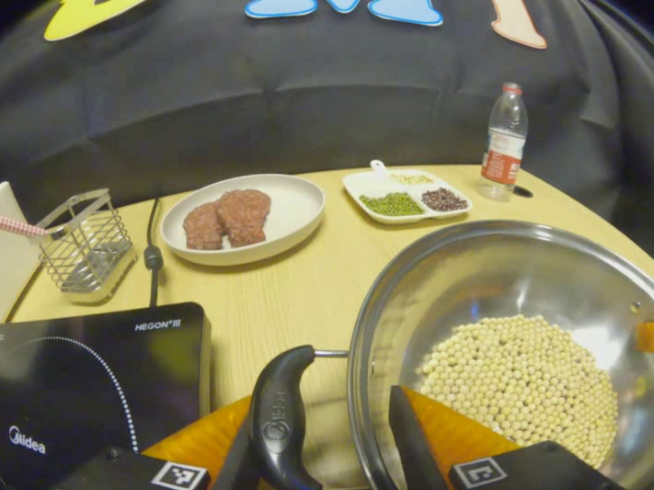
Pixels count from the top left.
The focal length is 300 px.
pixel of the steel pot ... (500,275)
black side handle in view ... yes
